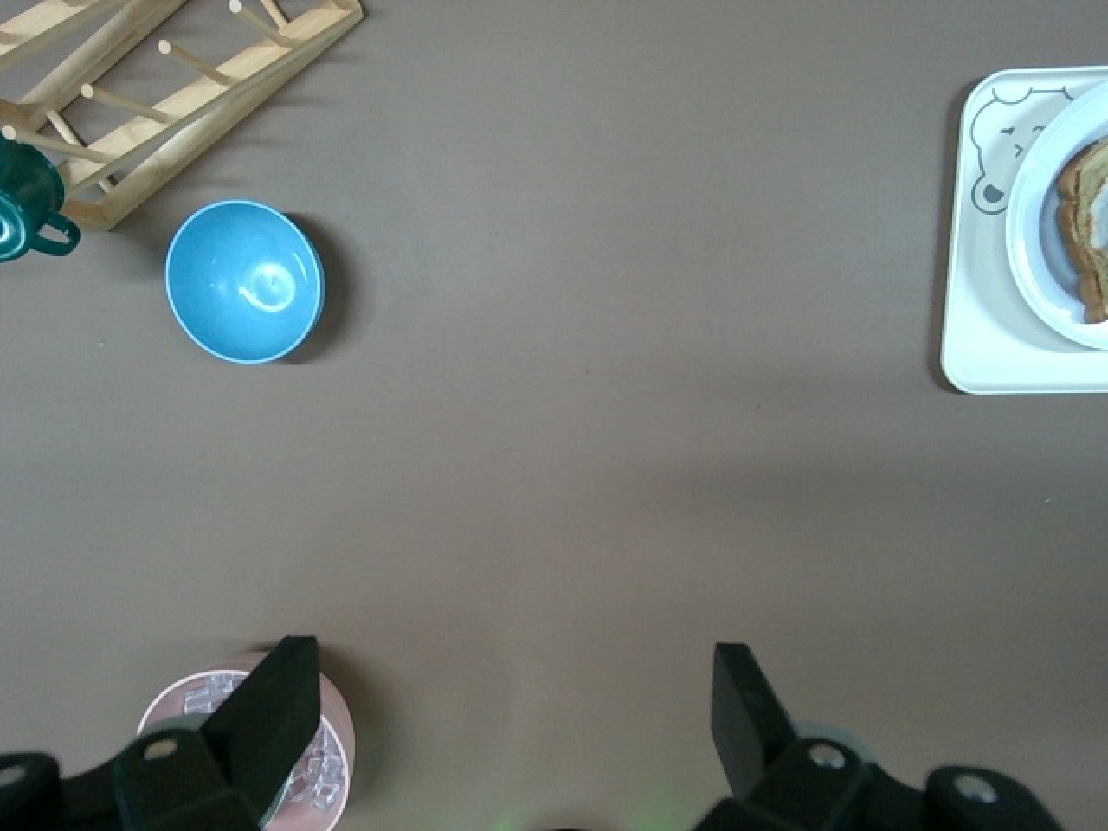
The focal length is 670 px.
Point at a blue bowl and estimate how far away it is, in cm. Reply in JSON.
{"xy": [244, 272], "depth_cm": 60.0}
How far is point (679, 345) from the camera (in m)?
0.605
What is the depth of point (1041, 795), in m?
0.662
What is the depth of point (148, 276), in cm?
61.7
